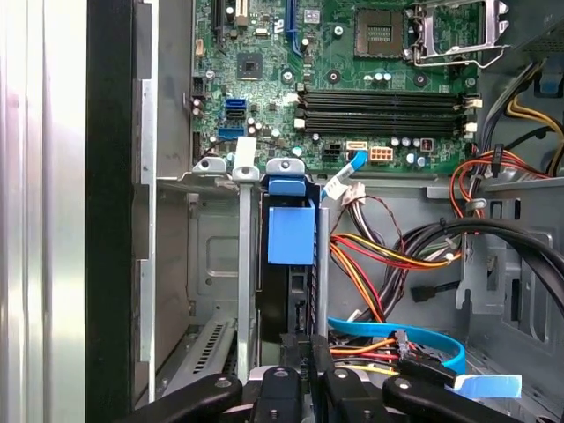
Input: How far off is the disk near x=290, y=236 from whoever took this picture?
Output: about 159 millimeters
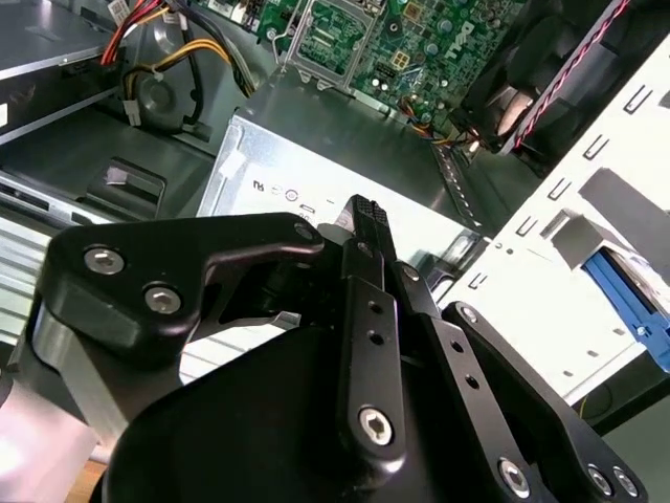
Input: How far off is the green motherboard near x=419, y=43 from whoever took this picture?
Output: about 295 millimeters
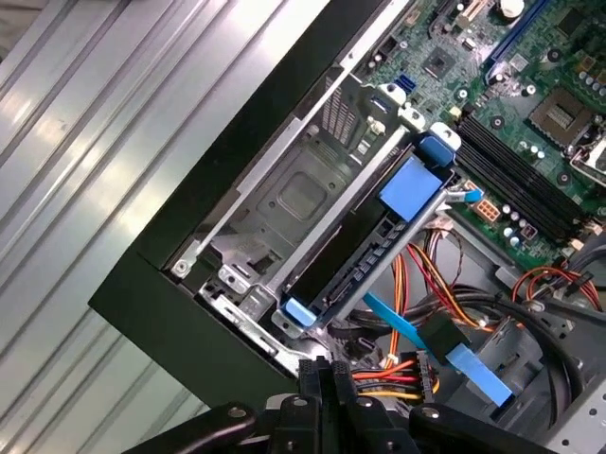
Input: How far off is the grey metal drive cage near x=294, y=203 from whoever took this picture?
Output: about 342 millimeters
